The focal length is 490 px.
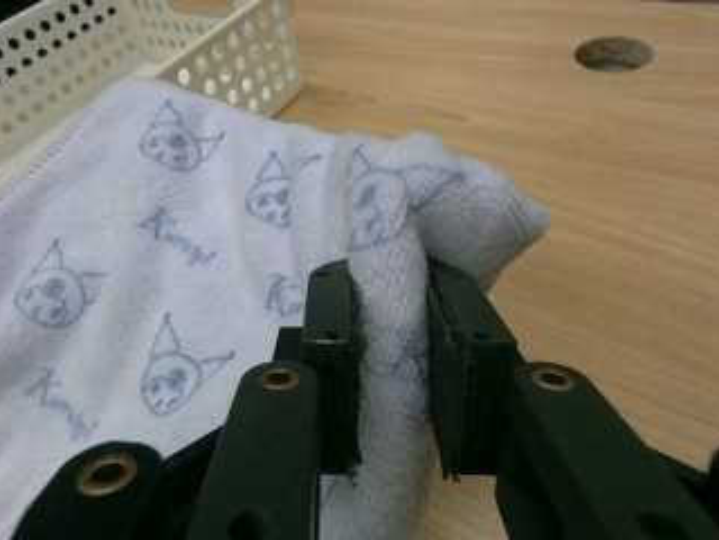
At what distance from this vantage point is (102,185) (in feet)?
0.516

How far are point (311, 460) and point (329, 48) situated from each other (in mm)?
426

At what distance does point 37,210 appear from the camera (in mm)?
155

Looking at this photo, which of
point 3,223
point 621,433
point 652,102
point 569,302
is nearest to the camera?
point 621,433

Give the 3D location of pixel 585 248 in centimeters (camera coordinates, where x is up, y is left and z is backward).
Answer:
(1.0, -10.9, -24.0)

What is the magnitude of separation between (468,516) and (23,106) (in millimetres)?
436

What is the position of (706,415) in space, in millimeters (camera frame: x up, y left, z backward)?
(-53, -127, -182)

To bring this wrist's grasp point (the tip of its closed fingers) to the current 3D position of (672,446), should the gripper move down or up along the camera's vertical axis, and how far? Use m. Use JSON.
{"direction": "down", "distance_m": 0.057}

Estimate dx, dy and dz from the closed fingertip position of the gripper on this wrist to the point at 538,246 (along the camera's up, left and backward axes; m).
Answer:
(0.018, -0.083, -0.132)

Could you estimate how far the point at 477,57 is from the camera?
0.372 metres

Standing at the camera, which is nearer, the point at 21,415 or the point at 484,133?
the point at 21,415

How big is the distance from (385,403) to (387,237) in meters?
0.030

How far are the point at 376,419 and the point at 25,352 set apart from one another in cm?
9.7

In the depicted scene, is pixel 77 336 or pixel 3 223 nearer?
pixel 77 336

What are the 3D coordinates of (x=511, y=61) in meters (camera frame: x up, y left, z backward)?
(0.152, -0.111, -0.359)

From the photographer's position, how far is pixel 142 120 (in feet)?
0.544

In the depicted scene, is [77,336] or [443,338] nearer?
[443,338]

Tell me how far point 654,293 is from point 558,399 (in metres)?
0.185

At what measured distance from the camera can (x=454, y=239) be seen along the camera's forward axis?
0.317ft

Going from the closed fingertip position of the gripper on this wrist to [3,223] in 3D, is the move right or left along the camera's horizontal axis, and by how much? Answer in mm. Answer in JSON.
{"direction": "left", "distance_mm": 118}

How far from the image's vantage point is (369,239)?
92 mm

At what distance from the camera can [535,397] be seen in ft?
0.214

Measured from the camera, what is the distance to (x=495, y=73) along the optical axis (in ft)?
1.161

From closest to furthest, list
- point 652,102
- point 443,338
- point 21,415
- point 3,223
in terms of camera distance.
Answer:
point 443,338 < point 21,415 < point 3,223 < point 652,102

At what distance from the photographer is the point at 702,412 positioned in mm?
183

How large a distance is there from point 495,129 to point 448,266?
242 mm

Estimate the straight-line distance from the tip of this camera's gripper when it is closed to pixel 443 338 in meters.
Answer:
0.034
